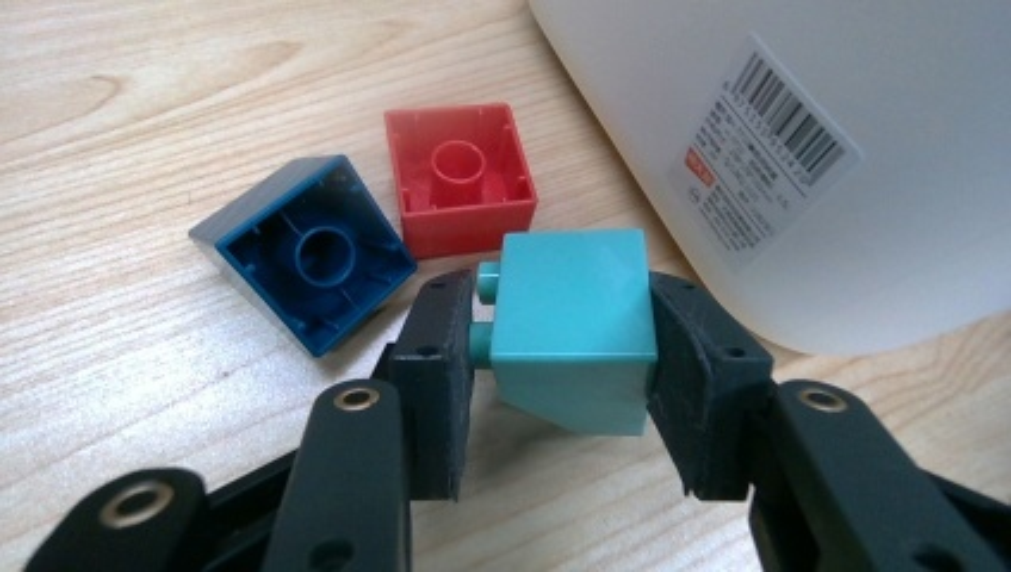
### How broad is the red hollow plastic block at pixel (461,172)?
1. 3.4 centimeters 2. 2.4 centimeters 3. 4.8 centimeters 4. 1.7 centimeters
1

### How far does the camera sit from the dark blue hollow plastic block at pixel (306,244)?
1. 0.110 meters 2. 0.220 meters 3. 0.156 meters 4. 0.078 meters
1

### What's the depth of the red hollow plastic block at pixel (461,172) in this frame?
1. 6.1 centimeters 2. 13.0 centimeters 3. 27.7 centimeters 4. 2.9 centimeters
2

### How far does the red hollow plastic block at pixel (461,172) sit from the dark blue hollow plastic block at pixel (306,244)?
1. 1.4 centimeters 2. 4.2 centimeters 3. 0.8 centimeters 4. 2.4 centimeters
2

